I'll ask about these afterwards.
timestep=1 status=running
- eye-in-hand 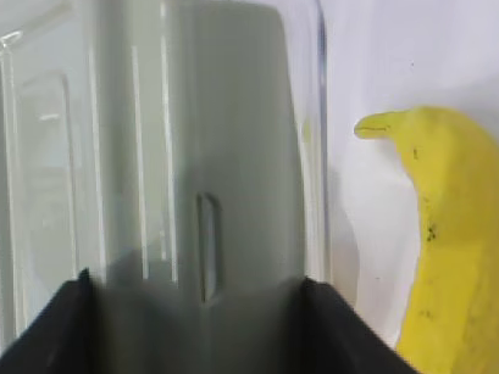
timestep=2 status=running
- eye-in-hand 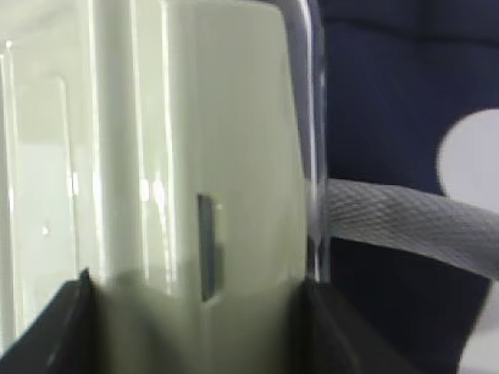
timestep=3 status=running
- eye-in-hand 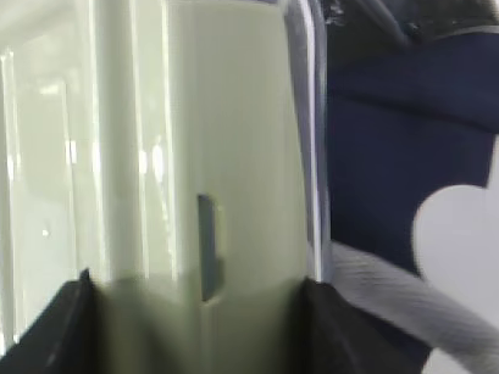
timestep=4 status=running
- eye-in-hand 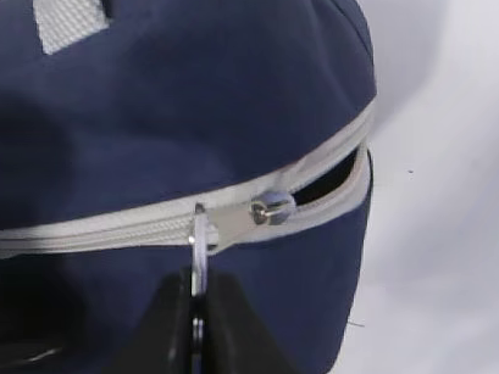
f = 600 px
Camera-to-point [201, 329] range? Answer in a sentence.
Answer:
The camera's distance to point [201, 329] comes out to 0.106 m.
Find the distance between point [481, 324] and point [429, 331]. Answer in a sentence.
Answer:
The 3D distance between point [481, 324] and point [429, 331] comes to 0.025 m.
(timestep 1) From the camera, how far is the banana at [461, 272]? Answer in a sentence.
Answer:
The distance from the camera to the banana at [461, 272] is 0.221 m.
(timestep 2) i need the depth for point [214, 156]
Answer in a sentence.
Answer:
Point [214, 156] lies at roughly 0.099 m from the camera.
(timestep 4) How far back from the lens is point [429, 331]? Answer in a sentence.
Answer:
The camera is separated from point [429, 331] by 0.330 m.
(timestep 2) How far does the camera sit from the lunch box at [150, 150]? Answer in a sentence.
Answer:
The depth of the lunch box at [150, 150] is 0.102 m.
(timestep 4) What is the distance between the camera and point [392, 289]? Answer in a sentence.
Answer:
Along the camera's viewing axis, point [392, 289] is 0.337 m out.
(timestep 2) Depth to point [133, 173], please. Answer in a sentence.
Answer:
The camera sees point [133, 173] at a depth of 0.105 m.
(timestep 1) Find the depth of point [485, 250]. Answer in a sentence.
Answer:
In camera coordinates, point [485, 250] has a depth of 0.220 m.
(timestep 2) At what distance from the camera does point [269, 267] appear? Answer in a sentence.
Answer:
Judging by eye, point [269, 267] is 0.104 m from the camera.
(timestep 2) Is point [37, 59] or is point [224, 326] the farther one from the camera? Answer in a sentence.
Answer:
Of point [37, 59] and point [224, 326], the more distant from the viewpoint is point [37, 59].
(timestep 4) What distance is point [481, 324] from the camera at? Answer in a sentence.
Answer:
Point [481, 324] appears at a camera distance of 0.325 m.
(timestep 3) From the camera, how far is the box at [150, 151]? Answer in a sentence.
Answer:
Judging by eye, the box at [150, 151] is 0.101 m from the camera.
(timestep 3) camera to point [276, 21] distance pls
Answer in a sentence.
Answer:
Point [276, 21] sits 0.108 m from the camera.
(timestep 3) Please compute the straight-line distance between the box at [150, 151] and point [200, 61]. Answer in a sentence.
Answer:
The distance of the box at [150, 151] from point [200, 61] is about 0.017 m.
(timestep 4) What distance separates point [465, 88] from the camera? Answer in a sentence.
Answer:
The depth at point [465, 88] is 0.339 m.
